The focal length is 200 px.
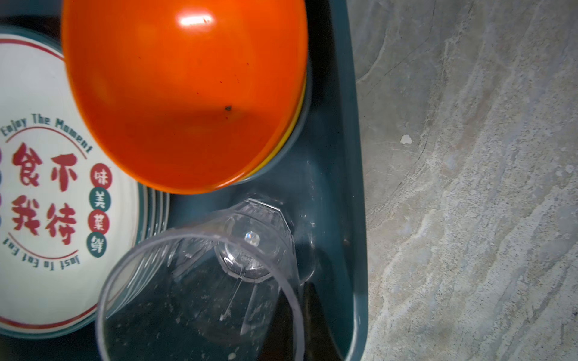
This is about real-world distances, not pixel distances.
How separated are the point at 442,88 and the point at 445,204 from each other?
3.32 inches

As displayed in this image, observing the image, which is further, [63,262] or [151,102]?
[63,262]

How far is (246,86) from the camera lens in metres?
0.124

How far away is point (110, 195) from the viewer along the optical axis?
0.149 m

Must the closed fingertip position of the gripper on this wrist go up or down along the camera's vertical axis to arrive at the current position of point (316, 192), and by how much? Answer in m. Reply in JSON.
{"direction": "up", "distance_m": 0.040}

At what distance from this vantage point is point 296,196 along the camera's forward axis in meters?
0.167

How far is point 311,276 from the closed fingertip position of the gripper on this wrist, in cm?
8.0

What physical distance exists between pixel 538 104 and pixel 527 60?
3.2 cm

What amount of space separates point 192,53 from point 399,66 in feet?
0.472

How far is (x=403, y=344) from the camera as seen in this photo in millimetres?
176

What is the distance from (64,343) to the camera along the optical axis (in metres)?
0.158

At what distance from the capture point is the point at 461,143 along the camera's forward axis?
15.8 centimetres

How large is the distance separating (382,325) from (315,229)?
0.327 ft

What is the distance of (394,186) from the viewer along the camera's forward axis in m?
0.165

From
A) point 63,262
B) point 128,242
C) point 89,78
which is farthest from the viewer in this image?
point 63,262

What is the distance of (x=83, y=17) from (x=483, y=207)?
0.268m

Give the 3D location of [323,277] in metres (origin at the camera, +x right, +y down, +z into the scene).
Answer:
(0.021, 0.074, 0.162)

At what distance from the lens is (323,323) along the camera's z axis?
68mm

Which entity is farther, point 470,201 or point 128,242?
point 470,201

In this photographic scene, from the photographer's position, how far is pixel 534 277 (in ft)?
0.536

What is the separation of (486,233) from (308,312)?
0.173 m

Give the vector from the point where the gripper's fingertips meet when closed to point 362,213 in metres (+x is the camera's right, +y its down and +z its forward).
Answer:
(0.032, -0.034, 0.003)

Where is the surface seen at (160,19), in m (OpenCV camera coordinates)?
(-0.068, -0.073, 0.100)

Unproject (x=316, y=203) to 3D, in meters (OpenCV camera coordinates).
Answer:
(0.016, 0.020, 0.165)

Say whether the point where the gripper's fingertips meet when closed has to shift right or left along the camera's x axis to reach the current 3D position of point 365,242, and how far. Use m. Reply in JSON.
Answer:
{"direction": "right", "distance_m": 0.034}

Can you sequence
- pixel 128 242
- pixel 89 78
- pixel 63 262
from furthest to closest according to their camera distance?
pixel 63 262, pixel 128 242, pixel 89 78
